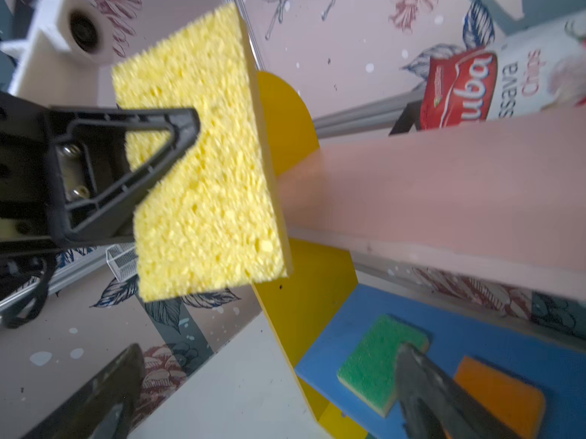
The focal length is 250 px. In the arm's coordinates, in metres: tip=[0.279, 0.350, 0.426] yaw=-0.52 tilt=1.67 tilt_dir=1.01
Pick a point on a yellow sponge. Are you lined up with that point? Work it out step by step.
Yellow sponge: at (209, 230)
Spot straight below the gripper: (278, 380)
Gap right in the image ~ -0.015 m
Gap up in the image ~ 0.034 m
Image right, in the arm's axes = (cos(yaw), sin(yaw)) = (cos(-0.52), sin(-0.52)) = (0.868, -0.497)
Image up, in the arm's axes = (-sin(yaw), cos(yaw)) = (0.497, 0.868)
Move = gap right * image right + gap up * image up = -0.015 * (0.868, -0.497) + 0.034 * (0.497, 0.868) = (0.004, 0.037) m
Goal = tip + move = (0.279, 0.350) + (0.004, 0.037) = (0.283, 0.387) m
Length of the move = sqrt(0.004**2 + 0.037**2) = 0.037 m
Lined up (within 0.02 m)? 0.037 >= 0.02, so no
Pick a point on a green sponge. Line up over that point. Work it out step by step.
Green sponge: at (365, 374)
Spot straight below the gripper: (278, 380)
Gap right in the image ~ 0.052 m
Gap up in the image ~ 0.167 m
Image right, in the arm's axes = (cos(yaw), sin(yaw)) = (cos(-0.52), sin(-0.52)) = (0.868, -0.497)
Image up, in the arm's axes = (-sin(yaw), cos(yaw)) = (0.497, 0.868)
Move = gap right * image right + gap up * image up = 0.052 * (0.868, -0.497) + 0.167 * (0.497, 0.868) = (0.128, 0.119) m
Goal = tip + move = (0.279, 0.350) + (0.128, 0.119) = (0.407, 0.469) m
Length of the move = sqrt(0.128**2 + 0.119**2) = 0.175 m
Already lined up (within 0.02 m)? 0.175 >= 0.02, so no
